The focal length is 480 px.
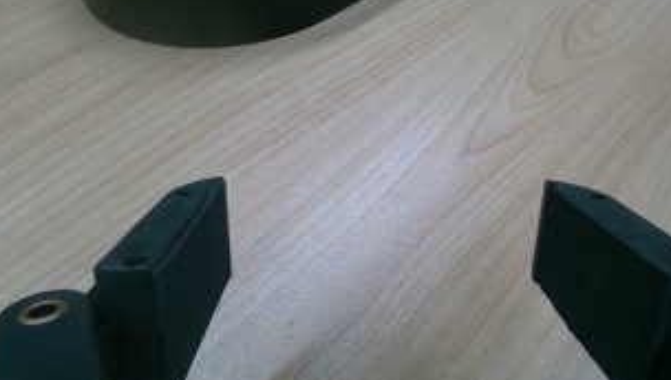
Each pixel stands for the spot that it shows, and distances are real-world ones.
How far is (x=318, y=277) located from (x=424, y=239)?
3.4 centimetres

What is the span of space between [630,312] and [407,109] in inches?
4.79

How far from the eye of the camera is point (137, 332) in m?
0.07

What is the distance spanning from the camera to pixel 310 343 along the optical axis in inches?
4.96

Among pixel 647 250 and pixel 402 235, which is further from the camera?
pixel 402 235

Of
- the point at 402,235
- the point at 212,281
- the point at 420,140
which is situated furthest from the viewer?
the point at 420,140

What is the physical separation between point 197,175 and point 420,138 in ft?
0.26

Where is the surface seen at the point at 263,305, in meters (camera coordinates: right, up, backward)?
(-0.020, -0.032, -0.133)

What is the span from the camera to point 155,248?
0.230ft

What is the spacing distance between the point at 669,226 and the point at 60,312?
0.16 m

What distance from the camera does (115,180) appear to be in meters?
0.16

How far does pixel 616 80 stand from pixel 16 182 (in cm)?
22.6

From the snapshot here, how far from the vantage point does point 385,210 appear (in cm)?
15.2

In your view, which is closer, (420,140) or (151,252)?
(151,252)

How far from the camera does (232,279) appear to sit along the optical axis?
13.8 centimetres

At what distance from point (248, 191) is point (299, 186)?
17mm

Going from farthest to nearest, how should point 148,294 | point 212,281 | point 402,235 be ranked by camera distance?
point 402,235 > point 212,281 > point 148,294

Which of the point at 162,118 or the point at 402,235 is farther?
the point at 162,118

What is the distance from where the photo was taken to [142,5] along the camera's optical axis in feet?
0.64

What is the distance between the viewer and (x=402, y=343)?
12.6cm

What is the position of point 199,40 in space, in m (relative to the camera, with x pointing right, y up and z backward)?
(-0.058, 0.063, -0.203)

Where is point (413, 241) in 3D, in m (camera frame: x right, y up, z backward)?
(0.024, -0.016, -0.145)

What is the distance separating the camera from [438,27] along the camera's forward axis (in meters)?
0.21
